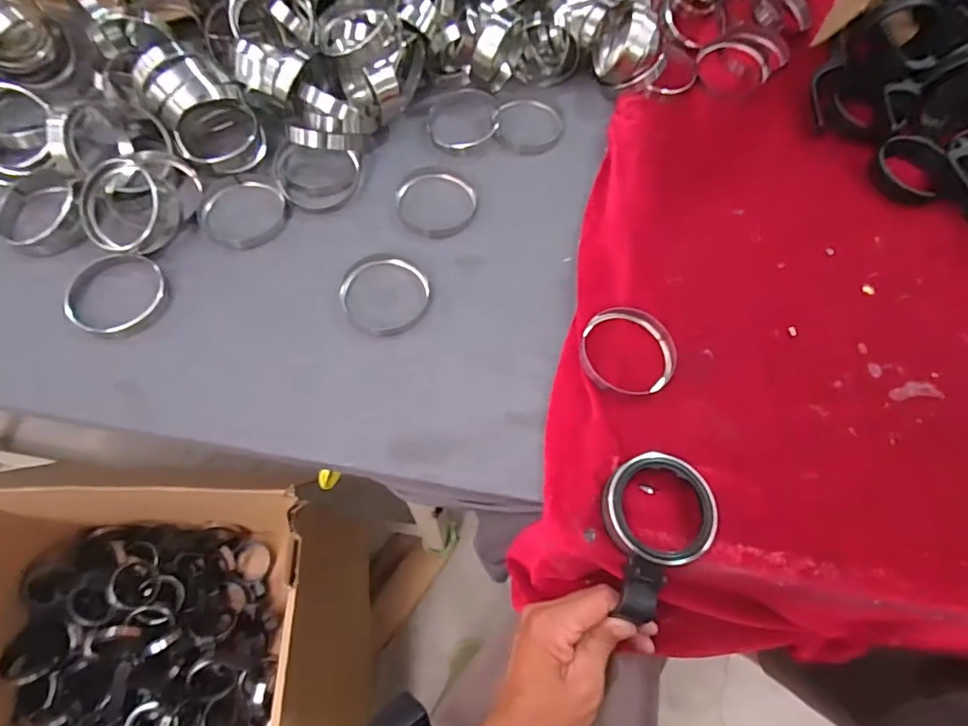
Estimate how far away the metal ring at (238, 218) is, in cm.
46.2
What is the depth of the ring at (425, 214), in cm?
47.9
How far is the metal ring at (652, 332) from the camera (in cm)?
40.4
